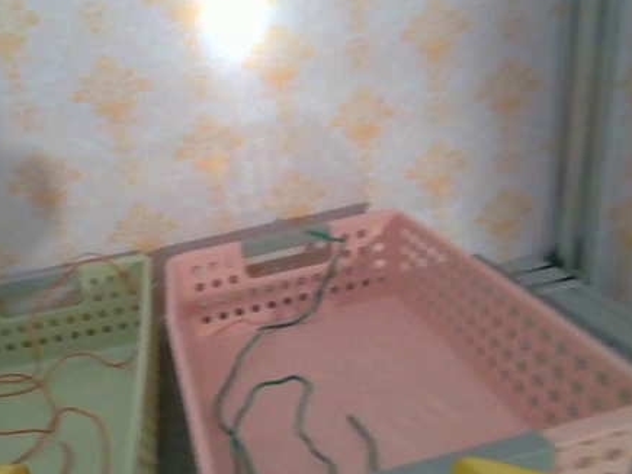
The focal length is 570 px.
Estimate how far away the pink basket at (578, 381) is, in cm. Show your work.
Physical size ≈ 21.0 cm
Edges: (193, 444), (591, 338)
Apparent size = √((591 - 193)² + (444 - 338)²) = 412 px
Depth = focal length × physical size / apparent size = 570 × 21.0 / 412 = 29.1 cm
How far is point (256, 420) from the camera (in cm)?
39.8
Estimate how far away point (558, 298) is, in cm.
52.3
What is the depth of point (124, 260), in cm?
49.3
